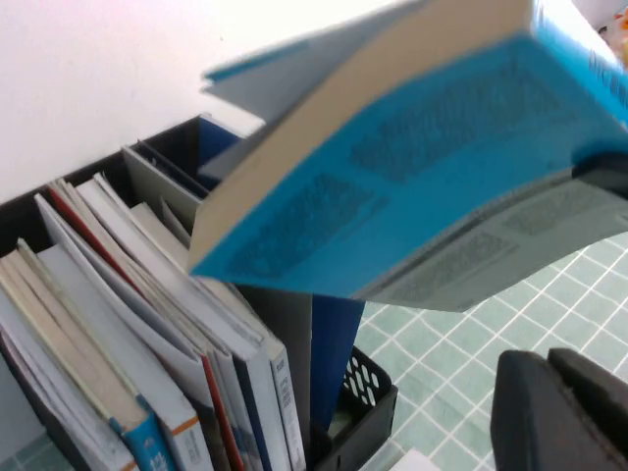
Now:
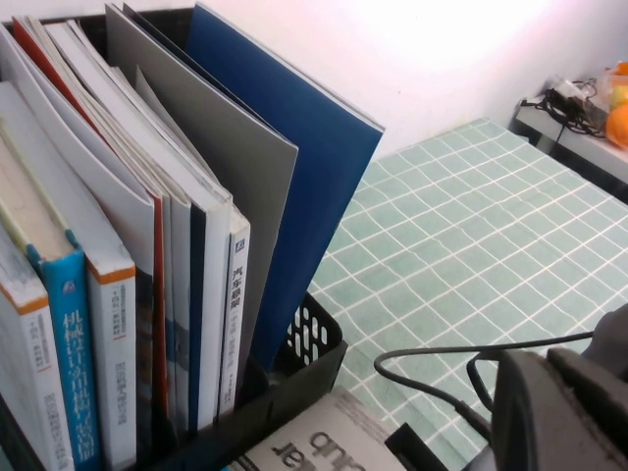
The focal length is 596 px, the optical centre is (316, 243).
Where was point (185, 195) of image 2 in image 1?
[226, 347]
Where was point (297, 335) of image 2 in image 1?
[351, 378]
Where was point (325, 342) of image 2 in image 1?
[377, 386]
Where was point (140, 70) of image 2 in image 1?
[164, 201]
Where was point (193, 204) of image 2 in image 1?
[234, 355]
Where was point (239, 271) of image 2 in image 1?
[285, 380]
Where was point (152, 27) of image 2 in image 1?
[166, 161]
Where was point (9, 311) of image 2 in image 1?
out of view
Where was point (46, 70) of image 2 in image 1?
[88, 235]
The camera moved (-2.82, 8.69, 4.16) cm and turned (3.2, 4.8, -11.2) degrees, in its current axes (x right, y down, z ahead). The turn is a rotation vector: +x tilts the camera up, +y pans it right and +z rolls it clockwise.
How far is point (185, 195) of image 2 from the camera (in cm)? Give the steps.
In image 1: (226, 347)
Lens distortion: small
Corrected for the turn = (226, 347) rotated by (-3.2, -4.8, 11.2) degrees = (151, 359)
Shift in y = 359 − 195 = 164 px
Pixels from centre = 359 − 243 = 116 px
Depth = (focal length × move down − pixels from centre × move ahead) ÷ shift = (596 × 8.69 − 116 × 4.16) ÷ 164 = (5179.24 − 482.56) ÷ 164 = 4696.68 ÷ 164 = 28.6 cm
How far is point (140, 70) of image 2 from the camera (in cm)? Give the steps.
In image 1: (164, 201)
Lens distortion: small
Corrected for the turn = (164, 201) rotated by (-3.2, -4.8, 11.2) degrees = (119, 199)
Shift in y = 199 − 70 = 129 px
Pixels from centre = 199 − 243 = -44 px
Depth = (focal length × move down − pixels from centre × move ahead) ÷ shift = (596 × 8.69 − (-44) × 4.16) ÷ 129 = (5179.24 − (-183.04)) ÷ 129 = 5362.28 ÷ 129 = 41.6 cm
